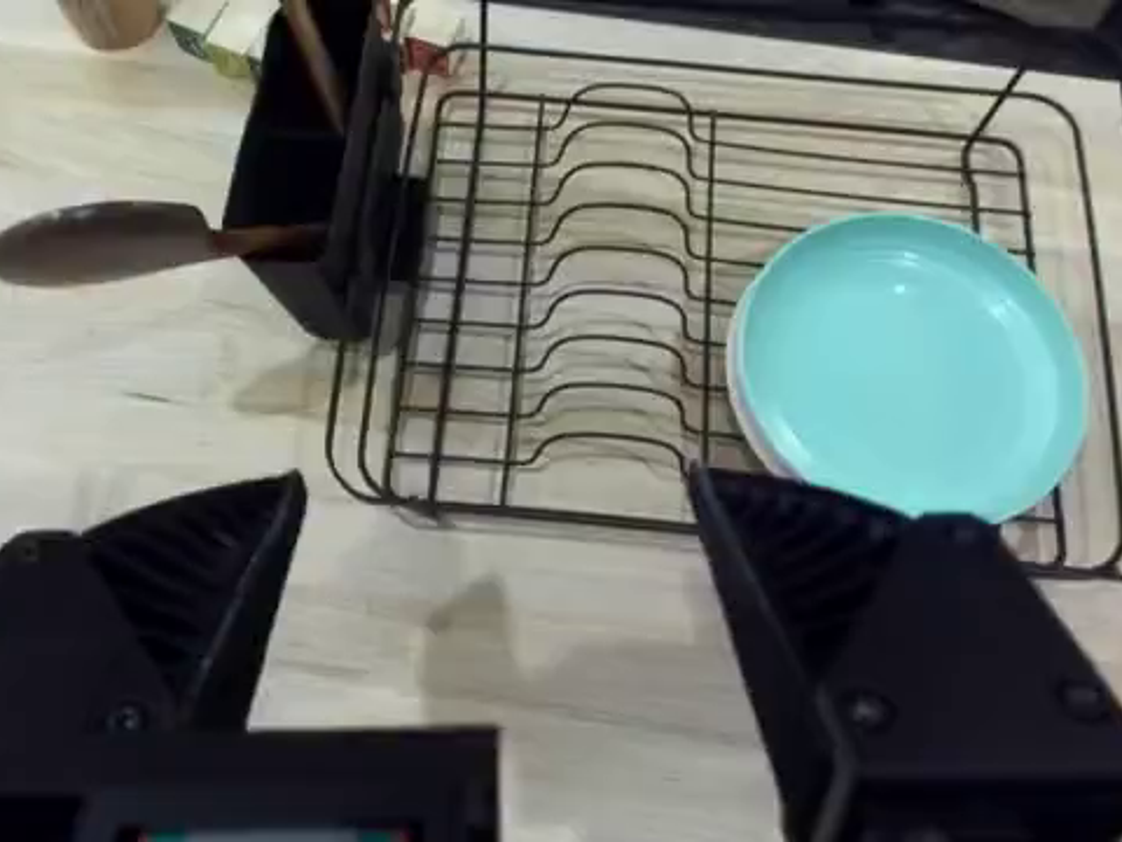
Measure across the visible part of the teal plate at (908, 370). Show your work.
Physical size ≈ 18.0 cm
Edges: (740, 308), (1085, 418)
Apparent size = √((1085 - 740)² + (418 - 308)²) = 362 px
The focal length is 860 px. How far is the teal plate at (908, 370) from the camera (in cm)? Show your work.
Distance = focal length × physical size / apparent size = 860 × 18.0 / 362 = 42.8 cm
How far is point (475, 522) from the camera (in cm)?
47.7
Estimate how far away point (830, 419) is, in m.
0.447
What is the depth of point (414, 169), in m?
0.549
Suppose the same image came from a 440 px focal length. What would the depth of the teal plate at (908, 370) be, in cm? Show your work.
Distance = focal length × physical size / apparent size = 440 × 18.0 / 362 = 21.9 cm
